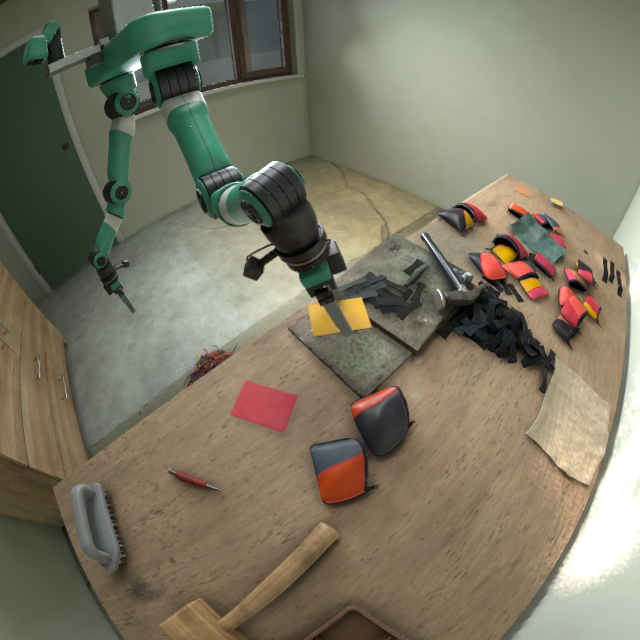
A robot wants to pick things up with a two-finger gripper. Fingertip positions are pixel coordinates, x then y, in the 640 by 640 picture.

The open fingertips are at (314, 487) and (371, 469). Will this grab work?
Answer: Yes

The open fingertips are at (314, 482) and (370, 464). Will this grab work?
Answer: Yes

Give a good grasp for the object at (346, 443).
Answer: [[313, 478], [370, 461]]

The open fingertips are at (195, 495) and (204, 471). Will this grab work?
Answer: Yes

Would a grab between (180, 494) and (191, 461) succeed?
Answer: Yes

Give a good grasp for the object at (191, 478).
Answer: [[192, 492], [198, 470]]

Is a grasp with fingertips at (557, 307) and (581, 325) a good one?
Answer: Yes

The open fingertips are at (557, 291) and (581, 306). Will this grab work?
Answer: No

